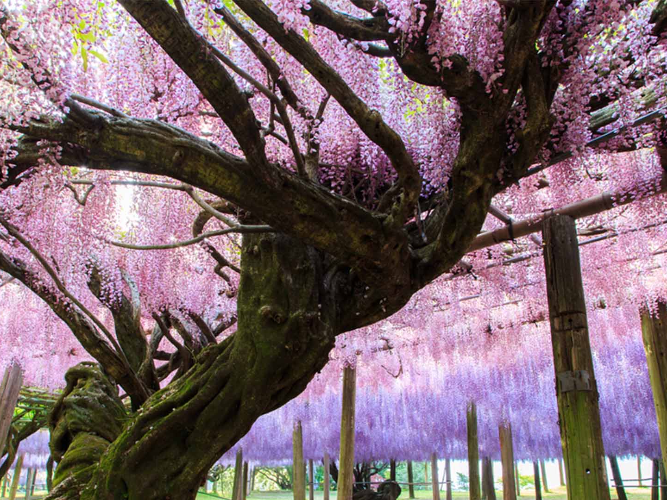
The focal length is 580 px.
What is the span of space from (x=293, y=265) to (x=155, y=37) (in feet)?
4.18

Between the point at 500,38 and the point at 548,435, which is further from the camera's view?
the point at 548,435

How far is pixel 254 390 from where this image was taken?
245cm

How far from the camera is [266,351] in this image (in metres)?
2.44

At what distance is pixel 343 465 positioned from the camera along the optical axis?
623 cm

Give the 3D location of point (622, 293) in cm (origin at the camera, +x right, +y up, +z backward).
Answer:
(273, -41, -559)

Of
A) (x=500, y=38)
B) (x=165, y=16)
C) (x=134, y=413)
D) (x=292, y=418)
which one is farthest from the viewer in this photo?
(x=292, y=418)

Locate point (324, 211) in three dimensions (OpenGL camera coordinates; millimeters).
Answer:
(-38, 149, -2258)

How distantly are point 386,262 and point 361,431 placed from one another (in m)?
12.2

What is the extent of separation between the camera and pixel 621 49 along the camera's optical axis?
2365 millimetres

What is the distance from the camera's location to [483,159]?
7.68 ft

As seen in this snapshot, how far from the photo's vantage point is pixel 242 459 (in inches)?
605

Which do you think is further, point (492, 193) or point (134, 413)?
point (134, 413)

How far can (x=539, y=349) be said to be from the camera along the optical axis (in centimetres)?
866

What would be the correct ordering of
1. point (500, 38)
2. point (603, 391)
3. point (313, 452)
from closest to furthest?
1. point (500, 38)
2. point (603, 391)
3. point (313, 452)

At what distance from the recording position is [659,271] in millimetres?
5325

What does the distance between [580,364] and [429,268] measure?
0.90 meters

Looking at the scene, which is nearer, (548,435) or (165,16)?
(165,16)

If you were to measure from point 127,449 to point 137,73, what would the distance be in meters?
1.82

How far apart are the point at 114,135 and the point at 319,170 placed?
4.83ft

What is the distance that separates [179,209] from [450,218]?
7.23ft

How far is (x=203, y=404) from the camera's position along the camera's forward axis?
252 cm

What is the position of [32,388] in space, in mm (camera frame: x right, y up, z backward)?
(-5554, -2552, -10513)
